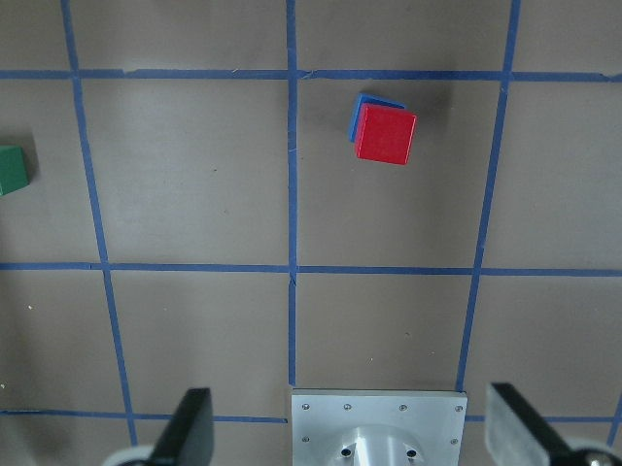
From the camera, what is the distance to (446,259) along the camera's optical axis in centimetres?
57.9

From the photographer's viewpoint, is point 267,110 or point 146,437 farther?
point 146,437

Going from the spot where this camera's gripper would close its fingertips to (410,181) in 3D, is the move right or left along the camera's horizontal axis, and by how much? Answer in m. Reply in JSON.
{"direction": "right", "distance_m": 0.106}

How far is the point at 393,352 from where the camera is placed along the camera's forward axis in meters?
0.629

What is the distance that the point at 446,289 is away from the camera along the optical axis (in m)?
0.594

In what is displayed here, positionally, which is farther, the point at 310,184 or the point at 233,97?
the point at 310,184

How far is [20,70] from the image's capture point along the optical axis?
1.666ft

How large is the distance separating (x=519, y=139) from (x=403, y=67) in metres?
0.160

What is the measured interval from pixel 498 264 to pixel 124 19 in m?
0.526

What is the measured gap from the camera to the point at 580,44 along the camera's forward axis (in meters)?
0.487

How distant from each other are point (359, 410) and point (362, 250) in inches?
9.71

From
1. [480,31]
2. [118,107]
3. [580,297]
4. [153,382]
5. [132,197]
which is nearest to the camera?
[480,31]

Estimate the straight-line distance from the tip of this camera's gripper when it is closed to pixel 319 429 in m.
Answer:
0.559

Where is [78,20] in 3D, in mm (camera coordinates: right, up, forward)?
(-255, 231, 489)

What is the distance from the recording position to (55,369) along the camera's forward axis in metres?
0.650

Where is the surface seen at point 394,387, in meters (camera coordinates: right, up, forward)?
(0.116, -0.223, 0.650)

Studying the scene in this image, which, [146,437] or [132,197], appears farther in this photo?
[146,437]

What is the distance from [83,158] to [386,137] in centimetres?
36.3

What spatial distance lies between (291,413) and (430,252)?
31.5cm

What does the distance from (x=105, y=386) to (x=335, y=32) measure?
0.576 m

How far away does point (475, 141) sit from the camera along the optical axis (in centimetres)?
52.6

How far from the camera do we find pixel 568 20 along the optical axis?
0.480 m

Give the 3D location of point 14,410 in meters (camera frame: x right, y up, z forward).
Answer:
(-0.452, -0.268, 0.678)

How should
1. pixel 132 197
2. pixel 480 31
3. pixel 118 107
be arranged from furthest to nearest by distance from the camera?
1. pixel 132 197
2. pixel 118 107
3. pixel 480 31

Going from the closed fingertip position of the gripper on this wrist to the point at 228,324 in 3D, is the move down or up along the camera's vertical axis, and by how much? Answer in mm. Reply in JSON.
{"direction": "down", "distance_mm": 68}

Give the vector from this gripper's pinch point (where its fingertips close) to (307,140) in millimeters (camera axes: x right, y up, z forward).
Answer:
(-18, 166, 370)

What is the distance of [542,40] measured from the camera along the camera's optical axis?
0.487 metres
